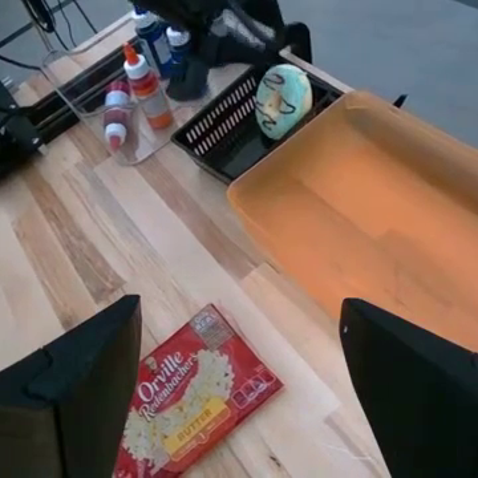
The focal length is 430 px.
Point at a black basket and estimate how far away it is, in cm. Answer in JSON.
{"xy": [221, 138], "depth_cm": 53.7}
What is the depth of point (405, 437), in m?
0.078
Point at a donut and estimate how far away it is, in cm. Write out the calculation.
Location: (283, 97)
Edges: (258, 123), (304, 72)
Size in pixels = √((304 - 258)² + (123 - 72)²) = 69 px
Physical size ≈ 7.5 cm
Depth = focal length × physical size / size in pixels = 430 × 7.5 / 69 = 46.7 cm
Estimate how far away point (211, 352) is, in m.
0.395
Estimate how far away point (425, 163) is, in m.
0.435
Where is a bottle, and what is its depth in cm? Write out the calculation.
Location: (144, 80)
Edges: (124, 45), (166, 127)
Size in pixels = √((166 - 124)² + (127 - 45)²) = 92 px
Physical size ≈ 11.5 cm
Depth = focal length × physical size / size in pixels = 430 × 11.5 / 92 = 53.8 cm
